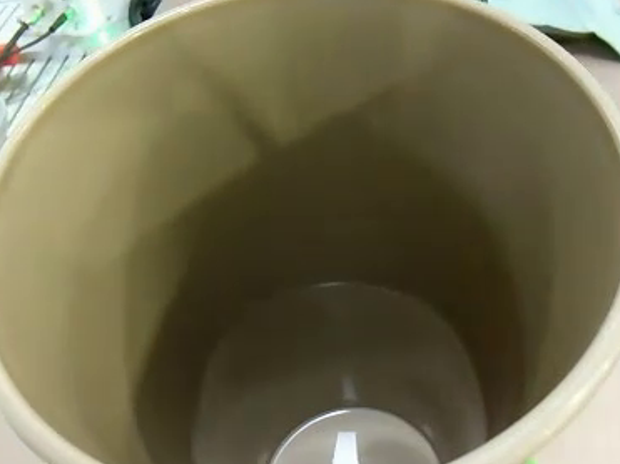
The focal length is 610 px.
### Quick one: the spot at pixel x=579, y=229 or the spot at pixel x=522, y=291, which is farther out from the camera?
the spot at pixel x=522, y=291

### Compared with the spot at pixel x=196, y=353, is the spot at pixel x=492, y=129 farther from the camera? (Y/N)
N

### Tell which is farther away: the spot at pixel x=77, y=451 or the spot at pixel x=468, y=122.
the spot at pixel x=468, y=122

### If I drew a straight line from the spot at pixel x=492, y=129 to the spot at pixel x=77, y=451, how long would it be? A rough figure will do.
about 4 inches

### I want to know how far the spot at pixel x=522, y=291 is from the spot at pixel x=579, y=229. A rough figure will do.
about 1 inch

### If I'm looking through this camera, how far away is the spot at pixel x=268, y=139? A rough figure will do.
about 5 inches

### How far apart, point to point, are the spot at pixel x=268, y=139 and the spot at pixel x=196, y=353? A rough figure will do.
about 2 inches

